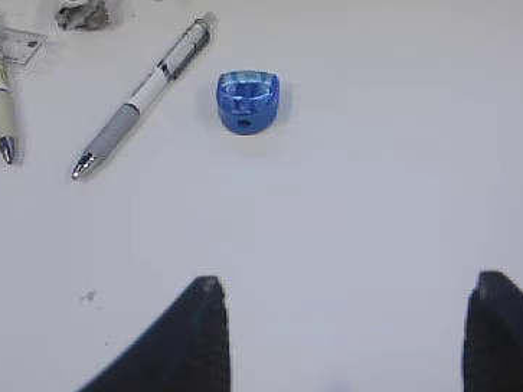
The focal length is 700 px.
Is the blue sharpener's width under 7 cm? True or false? True
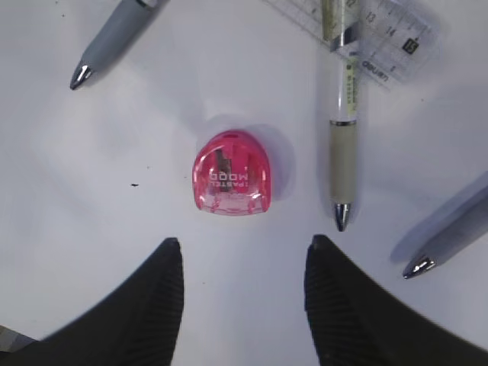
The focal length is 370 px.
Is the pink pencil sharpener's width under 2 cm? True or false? False
